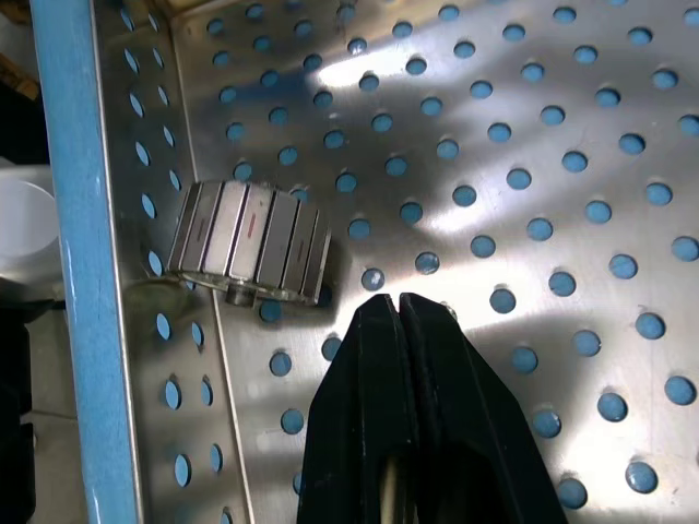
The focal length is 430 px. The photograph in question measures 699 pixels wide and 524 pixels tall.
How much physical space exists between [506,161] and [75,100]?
0.412 feet

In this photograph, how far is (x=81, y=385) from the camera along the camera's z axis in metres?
0.103

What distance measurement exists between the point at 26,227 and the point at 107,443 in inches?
10.19

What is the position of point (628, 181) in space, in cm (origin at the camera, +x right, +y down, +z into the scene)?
(8.1, -2.3, 12.1)

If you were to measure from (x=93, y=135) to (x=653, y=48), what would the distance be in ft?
0.541

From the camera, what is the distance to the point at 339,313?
5.21 inches

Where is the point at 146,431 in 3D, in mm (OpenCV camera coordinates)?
(-44, 38, 96)

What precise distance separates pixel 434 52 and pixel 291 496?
0.483 feet

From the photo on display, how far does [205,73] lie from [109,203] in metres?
0.078

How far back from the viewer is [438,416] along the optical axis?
0.182ft

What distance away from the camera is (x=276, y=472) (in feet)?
0.428

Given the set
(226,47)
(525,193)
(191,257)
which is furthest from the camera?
(226,47)

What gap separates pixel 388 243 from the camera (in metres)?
0.131

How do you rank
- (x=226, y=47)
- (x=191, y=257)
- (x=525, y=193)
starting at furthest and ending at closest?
(x=226, y=47)
(x=525, y=193)
(x=191, y=257)

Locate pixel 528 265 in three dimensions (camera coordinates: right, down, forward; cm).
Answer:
(5.7, 0.1, 13.3)

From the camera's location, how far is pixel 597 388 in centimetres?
11.9

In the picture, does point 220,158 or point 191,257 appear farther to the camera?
point 220,158

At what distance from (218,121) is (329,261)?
6.6 centimetres

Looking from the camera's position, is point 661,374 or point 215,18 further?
point 215,18

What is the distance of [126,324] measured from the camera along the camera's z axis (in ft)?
0.310

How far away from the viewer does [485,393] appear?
0.199 feet

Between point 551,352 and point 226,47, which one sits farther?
point 226,47

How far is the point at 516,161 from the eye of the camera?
12.8 cm
